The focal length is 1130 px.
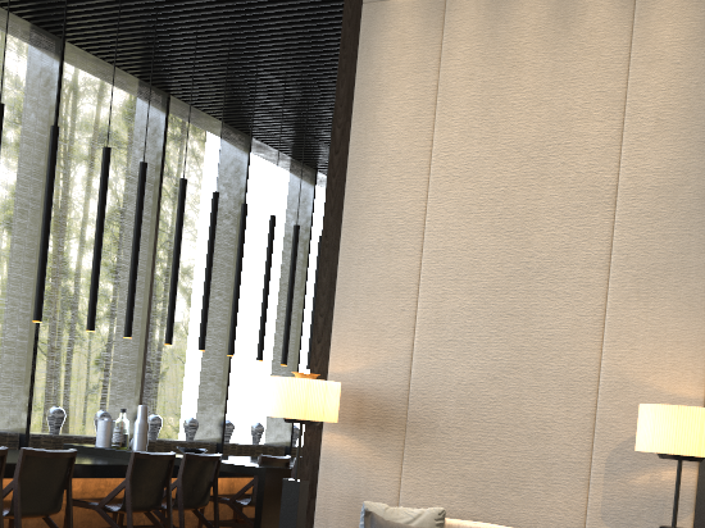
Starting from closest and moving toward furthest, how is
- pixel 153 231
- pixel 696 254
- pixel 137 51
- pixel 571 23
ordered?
pixel 696 254
pixel 571 23
pixel 137 51
pixel 153 231

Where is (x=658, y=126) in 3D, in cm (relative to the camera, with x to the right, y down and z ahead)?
(142, -63, 563)

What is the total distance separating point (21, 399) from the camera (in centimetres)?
876

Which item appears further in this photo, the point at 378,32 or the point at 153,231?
the point at 153,231

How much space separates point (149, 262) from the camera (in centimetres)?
1029

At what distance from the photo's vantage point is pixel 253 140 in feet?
39.2

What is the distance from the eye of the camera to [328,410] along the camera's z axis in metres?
5.71

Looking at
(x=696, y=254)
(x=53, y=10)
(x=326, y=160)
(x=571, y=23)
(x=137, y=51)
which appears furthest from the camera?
(x=326, y=160)

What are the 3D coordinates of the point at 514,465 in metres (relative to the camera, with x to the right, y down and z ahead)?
(0.80, 1.00, 5.63)

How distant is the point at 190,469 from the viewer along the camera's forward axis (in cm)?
733

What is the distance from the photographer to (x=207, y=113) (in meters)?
11.0

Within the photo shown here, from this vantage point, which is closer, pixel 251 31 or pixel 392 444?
pixel 392 444

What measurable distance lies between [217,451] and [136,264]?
3.82m

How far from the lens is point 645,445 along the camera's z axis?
4964 mm

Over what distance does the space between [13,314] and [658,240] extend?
5.38 meters

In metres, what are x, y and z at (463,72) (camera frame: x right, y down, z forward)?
(0.56, -0.97, 6.10)

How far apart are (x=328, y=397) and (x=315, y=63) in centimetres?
425

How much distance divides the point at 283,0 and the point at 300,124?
10.5ft

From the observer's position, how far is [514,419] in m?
5.67

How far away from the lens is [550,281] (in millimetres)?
5716

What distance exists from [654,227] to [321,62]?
4.34m

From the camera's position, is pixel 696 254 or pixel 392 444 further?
pixel 392 444

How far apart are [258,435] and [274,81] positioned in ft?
13.7
